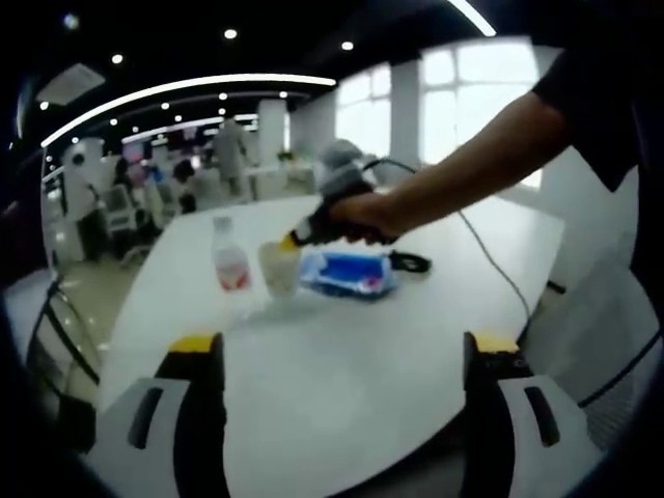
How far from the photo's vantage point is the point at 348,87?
3.83 m

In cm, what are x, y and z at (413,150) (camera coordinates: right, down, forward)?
(107.9, -136.6, 290.9)

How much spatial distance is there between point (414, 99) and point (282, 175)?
2.32 m

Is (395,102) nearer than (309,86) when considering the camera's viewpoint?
Yes

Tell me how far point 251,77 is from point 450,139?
3.79 metres

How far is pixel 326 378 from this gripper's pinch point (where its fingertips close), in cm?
16.2

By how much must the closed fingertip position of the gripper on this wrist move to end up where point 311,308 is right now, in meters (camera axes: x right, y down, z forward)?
(-0.045, 0.060, 0.242)

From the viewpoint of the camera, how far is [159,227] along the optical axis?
6.955 ft

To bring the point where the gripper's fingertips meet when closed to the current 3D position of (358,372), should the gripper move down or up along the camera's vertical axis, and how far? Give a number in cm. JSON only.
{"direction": "down", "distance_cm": 11.3}

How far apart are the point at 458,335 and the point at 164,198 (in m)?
2.92

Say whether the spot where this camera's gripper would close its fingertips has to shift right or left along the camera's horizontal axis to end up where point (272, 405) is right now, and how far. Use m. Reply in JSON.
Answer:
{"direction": "left", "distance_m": 0.075}

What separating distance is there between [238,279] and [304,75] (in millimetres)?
5492

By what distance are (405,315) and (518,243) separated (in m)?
0.66

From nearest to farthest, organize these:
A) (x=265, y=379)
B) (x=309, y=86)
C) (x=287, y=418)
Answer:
(x=287, y=418)
(x=265, y=379)
(x=309, y=86)

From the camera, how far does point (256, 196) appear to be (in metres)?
3.08

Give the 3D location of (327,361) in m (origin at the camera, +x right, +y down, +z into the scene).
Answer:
(-0.016, 0.155, 0.263)

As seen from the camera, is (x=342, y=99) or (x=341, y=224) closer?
(x=341, y=224)

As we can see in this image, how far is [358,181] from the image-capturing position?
271 mm

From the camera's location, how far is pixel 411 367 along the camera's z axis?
0.25 metres

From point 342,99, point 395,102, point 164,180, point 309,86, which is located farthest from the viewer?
point 309,86

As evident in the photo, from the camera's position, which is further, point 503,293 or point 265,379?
point 503,293

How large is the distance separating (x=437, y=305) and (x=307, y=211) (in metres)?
0.70

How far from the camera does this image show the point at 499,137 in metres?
0.16

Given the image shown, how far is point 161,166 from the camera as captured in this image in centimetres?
226.0

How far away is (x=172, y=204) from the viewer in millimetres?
2009

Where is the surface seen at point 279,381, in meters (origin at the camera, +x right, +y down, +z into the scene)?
(-0.075, 0.170, 0.228)

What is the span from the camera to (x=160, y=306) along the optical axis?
1.051 feet
